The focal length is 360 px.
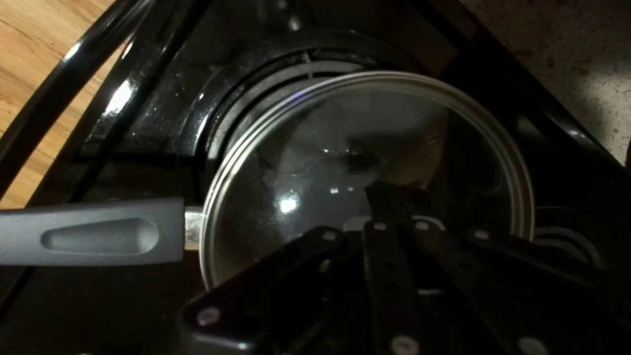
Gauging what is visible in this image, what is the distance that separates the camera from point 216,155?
10.68 inches

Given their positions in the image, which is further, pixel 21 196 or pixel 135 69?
pixel 21 196

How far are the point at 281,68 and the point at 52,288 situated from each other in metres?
0.248

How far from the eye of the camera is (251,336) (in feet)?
0.279

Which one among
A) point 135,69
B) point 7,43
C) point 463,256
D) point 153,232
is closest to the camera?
point 463,256

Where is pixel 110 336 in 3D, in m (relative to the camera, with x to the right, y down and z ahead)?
(-0.176, 0.133, 0.306)

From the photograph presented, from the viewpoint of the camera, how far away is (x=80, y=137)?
0.254m

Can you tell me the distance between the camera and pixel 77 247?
17.4 cm

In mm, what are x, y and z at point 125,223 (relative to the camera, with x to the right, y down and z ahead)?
(-94, 22, 176)

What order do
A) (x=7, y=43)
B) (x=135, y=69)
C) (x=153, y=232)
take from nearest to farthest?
1. (x=153, y=232)
2. (x=135, y=69)
3. (x=7, y=43)

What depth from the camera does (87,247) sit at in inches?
6.85

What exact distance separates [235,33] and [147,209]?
14.3cm

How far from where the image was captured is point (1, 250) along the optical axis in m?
0.177

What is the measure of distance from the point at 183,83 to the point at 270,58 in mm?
65

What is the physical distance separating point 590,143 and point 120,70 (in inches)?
15.26

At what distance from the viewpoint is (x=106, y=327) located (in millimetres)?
303

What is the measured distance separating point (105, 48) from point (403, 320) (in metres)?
0.338

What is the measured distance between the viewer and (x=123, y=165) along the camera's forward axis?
26.7 centimetres

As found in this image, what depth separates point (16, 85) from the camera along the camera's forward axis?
1.012 m

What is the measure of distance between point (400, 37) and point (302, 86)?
86mm

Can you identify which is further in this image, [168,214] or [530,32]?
[530,32]

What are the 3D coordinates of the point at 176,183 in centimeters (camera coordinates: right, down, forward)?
(-10.8, 0.4, 27.7)
